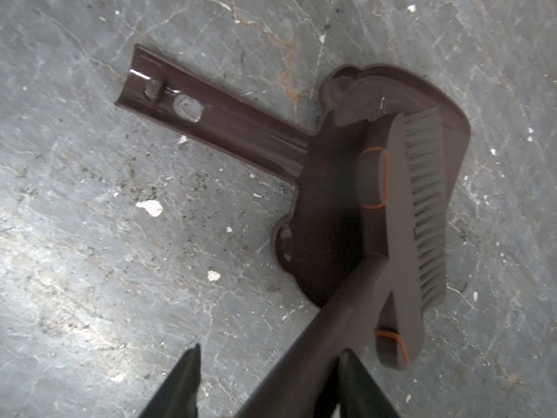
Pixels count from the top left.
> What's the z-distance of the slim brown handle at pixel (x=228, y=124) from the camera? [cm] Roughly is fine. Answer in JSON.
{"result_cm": 16}
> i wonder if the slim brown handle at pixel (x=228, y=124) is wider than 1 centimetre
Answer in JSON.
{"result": true}
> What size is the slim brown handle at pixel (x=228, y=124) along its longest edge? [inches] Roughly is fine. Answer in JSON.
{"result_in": 4}
